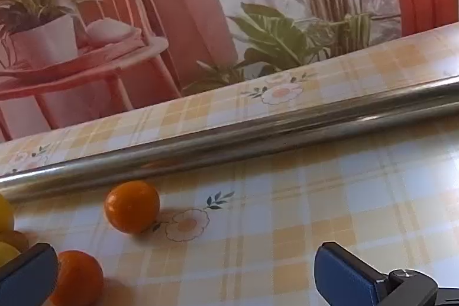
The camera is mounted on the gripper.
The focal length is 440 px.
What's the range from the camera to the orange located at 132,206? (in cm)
That's 29.8 centimeters.
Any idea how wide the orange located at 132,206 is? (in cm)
Looks like 3.9 centimeters.
